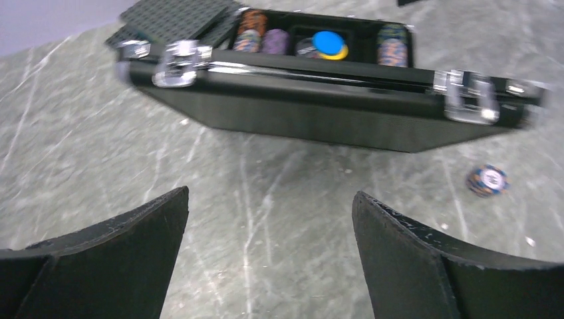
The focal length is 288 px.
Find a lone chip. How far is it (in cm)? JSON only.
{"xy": [487, 179], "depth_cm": 37.4}
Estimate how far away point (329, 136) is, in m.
0.335
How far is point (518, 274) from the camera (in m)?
0.046
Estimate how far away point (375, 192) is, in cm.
39.3
